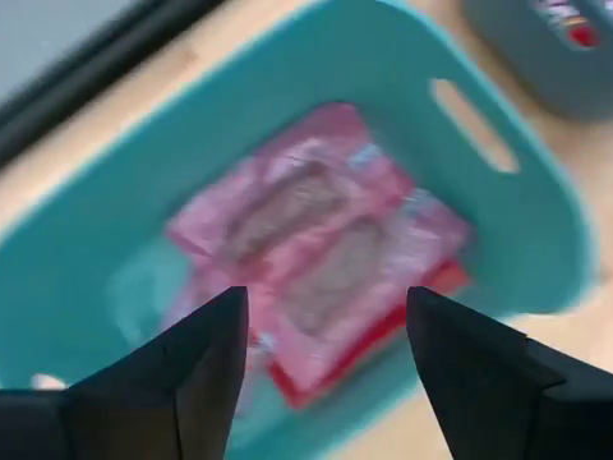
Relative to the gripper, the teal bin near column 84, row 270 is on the left.
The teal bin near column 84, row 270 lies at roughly 7.6 inches from the camera.
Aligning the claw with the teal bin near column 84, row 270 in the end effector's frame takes 4.3 inches left and 1.0 inches down.
